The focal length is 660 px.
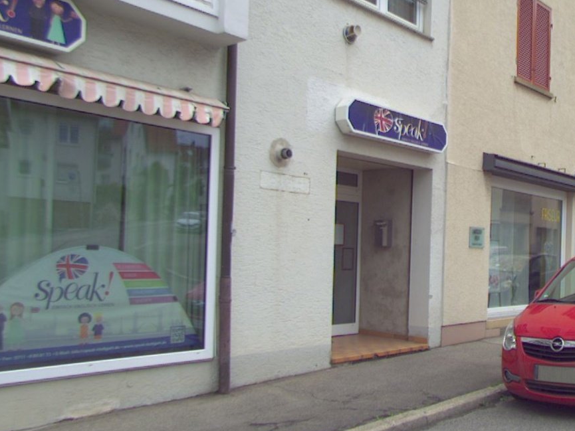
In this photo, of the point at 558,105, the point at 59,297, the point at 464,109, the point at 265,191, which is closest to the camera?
the point at 59,297

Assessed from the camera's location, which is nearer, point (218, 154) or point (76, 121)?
point (76, 121)

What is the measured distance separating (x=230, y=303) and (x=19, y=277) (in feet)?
6.09

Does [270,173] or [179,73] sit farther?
[270,173]

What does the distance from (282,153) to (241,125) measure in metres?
0.54

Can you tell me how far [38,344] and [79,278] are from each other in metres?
0.57

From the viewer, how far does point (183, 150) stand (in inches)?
261

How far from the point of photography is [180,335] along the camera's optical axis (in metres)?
6.38

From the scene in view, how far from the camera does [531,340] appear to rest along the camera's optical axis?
608 centimetres

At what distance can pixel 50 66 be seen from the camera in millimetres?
5349

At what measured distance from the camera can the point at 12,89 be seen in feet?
17.8

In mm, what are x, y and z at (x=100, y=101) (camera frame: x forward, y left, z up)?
(5838, 1503, 897)

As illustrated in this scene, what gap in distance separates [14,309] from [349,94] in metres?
4.18

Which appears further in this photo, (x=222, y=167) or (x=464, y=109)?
(x=464, y=109)

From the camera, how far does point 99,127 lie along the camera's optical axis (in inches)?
239

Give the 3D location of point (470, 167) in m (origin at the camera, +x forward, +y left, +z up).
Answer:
(9.60, -2.74, 0.69)

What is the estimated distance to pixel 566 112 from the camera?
11.9m

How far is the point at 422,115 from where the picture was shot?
8554 mm

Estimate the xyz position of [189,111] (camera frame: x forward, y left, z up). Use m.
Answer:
(6.12, 0.84, 0.88)

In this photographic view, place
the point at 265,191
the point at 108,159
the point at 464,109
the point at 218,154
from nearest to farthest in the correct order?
the point at 108,159 < the point at 218,154 < the point at 265,191 < the point at 464,109

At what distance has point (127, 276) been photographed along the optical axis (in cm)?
605

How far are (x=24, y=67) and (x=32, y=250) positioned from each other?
137 cm

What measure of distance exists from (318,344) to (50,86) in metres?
3.75
